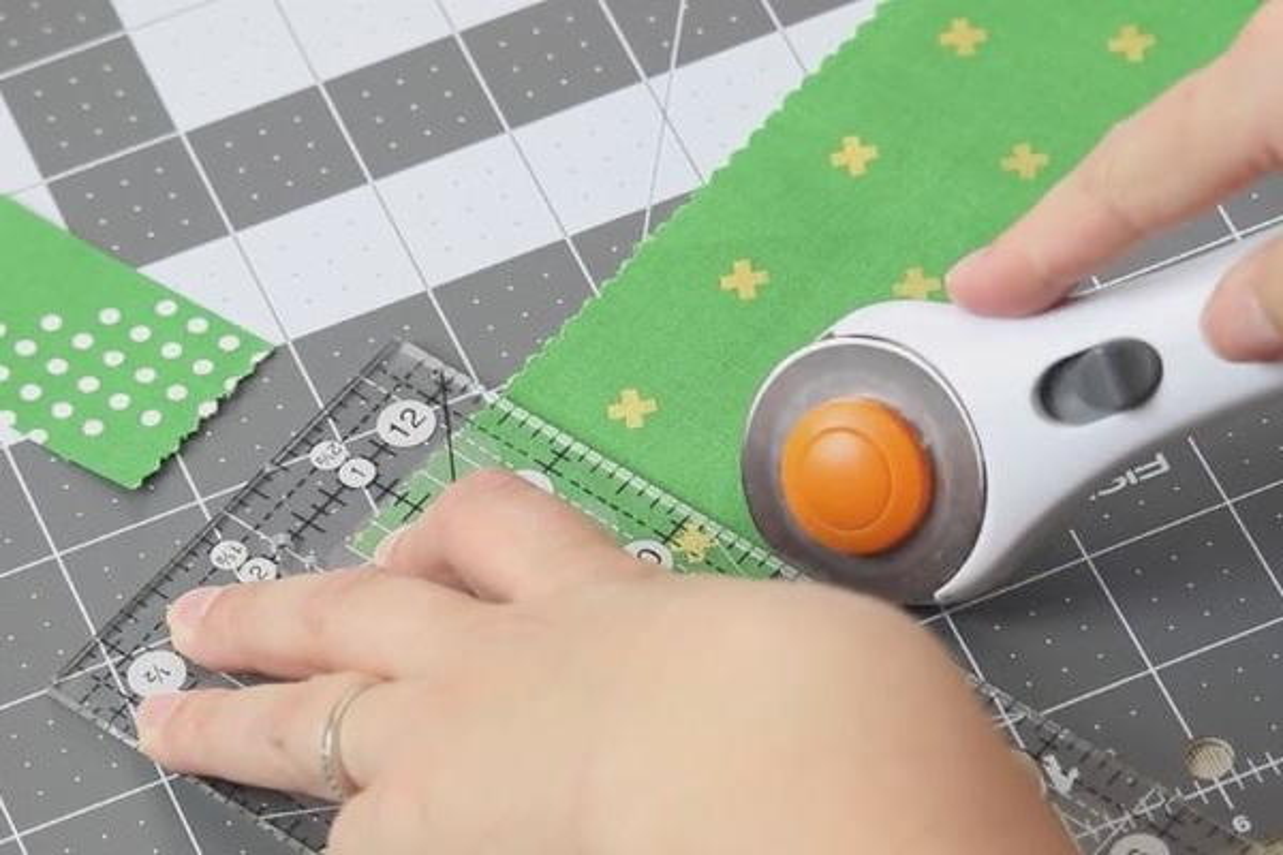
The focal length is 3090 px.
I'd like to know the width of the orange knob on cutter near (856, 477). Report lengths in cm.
approximately 2.7 centimeters
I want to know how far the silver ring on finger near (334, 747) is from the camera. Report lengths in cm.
approximately 47.7 centimeters
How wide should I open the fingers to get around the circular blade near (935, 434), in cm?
approximately 4.6 centimeters
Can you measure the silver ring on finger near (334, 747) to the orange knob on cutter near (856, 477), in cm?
approximately 10.2 centimeters
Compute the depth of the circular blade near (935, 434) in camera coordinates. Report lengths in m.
approximately 0.519 meters
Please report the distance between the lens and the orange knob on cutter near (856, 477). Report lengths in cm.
approximately 51.8 centimeters
